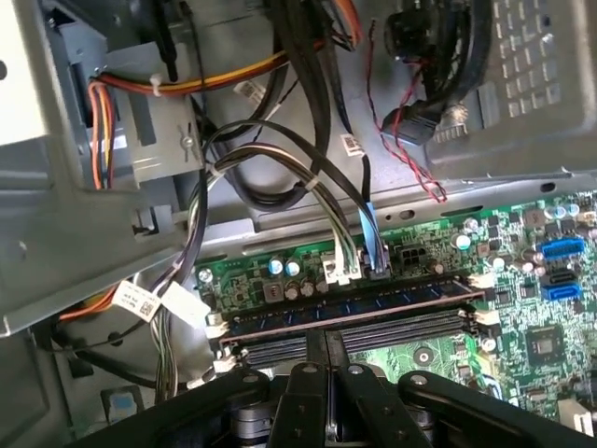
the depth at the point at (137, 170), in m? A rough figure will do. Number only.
0.17

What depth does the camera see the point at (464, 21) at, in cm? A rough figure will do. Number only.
12

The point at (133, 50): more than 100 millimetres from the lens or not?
yes

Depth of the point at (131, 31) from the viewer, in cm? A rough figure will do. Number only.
17

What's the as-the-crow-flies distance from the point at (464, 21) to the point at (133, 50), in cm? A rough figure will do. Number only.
14

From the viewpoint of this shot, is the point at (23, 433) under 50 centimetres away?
yes

